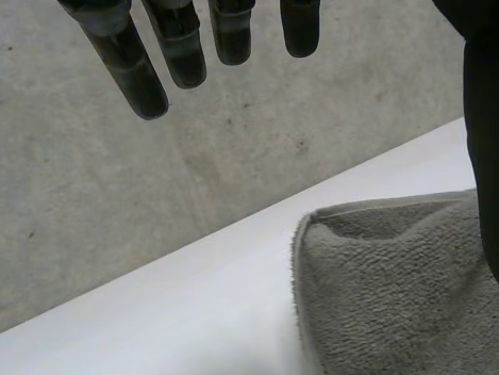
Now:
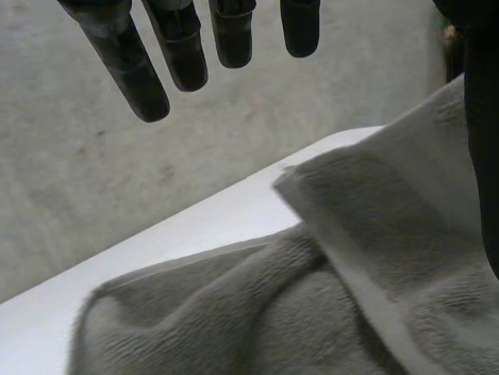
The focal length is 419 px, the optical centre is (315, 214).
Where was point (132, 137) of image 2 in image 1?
[273, 111]
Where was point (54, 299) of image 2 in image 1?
[207, 257]
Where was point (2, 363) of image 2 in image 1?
[175, 305]
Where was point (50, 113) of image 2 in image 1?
[206, 85]
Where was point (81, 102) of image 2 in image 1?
[232, 75]
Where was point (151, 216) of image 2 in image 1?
[285, 189]
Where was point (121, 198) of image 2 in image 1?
[260, 169]
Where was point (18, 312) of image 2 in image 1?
[176, 266]
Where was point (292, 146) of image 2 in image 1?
[418, 128]
